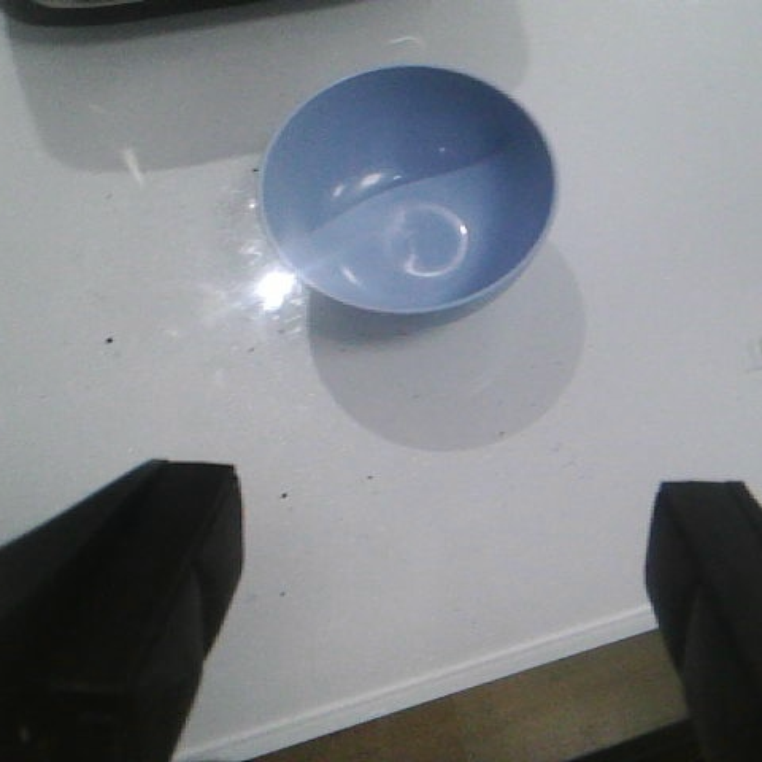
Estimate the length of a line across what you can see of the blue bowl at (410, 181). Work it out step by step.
Physical span ≈ 13.2 cm
Opposite edges: (261, 190), (553, 190)
Span in the image = 553 − 261 = 292 px
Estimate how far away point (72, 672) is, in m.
0.073
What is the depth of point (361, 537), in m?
0.339
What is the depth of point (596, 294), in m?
0.390
